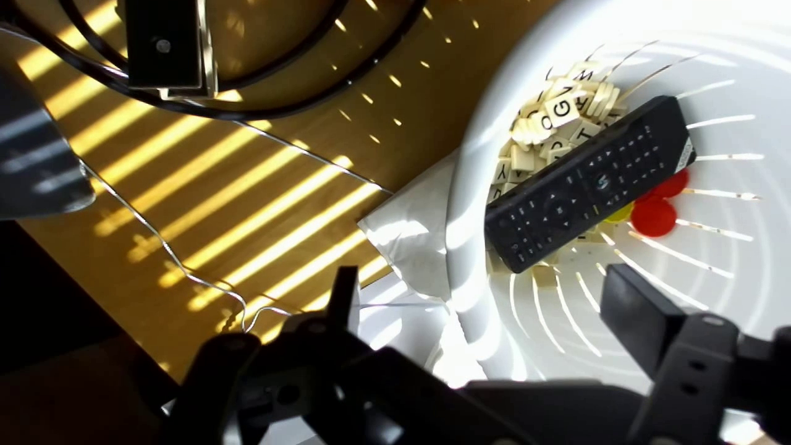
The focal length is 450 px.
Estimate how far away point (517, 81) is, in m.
0.19
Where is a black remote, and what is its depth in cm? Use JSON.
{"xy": [625, 161], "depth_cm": 31.7}
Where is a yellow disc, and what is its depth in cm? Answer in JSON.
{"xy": [619, 217], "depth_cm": 35.2}
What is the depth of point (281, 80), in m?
0.32
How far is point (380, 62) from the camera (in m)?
0.33
